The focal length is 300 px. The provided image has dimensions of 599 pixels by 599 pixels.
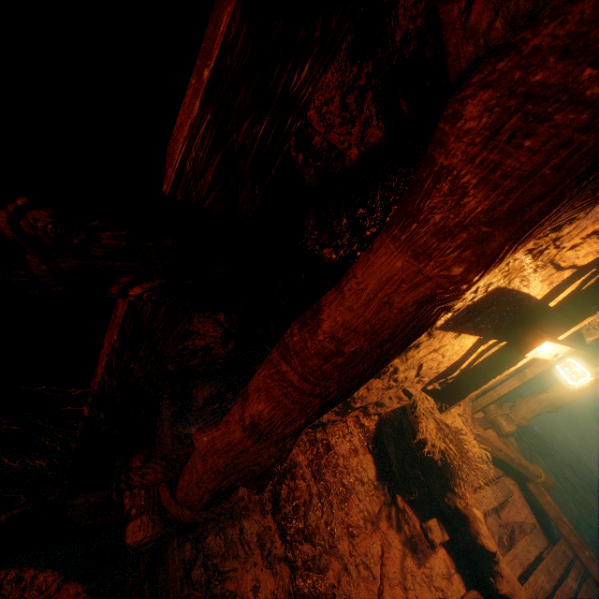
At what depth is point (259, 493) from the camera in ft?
10.3

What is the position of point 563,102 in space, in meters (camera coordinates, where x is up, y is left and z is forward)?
(0.42, -0.56, 0.63)

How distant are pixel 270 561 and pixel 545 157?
356 cm

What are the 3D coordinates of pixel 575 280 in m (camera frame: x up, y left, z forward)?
(0.23, -3.27, 3.55)

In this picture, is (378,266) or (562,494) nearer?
(378,266)

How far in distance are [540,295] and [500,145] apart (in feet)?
11.9

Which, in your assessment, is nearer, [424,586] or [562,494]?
[424,586]

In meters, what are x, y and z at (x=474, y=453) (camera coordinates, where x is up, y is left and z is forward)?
(-1.93, -2.19, 3.76)

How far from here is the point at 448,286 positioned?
0.80 metres

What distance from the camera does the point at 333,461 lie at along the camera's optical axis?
3.86 m

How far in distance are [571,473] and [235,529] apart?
896 cm

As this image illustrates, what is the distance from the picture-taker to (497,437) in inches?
229

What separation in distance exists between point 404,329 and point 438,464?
13.6 feet

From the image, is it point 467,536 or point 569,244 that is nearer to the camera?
point 569,244

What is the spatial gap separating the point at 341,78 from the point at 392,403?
416 cm

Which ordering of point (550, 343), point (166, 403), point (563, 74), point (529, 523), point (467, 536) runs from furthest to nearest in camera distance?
point (529, 523) > point (467, 536) > point (550, 343) > point (166, 403) > point (563, 74)

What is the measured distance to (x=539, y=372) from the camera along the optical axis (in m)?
5.10

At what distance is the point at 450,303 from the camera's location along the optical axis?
2.88 feet

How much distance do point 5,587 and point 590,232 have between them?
17.6 feet

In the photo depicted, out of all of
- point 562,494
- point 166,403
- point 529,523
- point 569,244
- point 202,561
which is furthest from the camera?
point 562,494

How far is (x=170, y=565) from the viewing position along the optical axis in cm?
195

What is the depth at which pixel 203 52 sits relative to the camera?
2.47 feet

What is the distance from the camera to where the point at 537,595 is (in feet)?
12.6
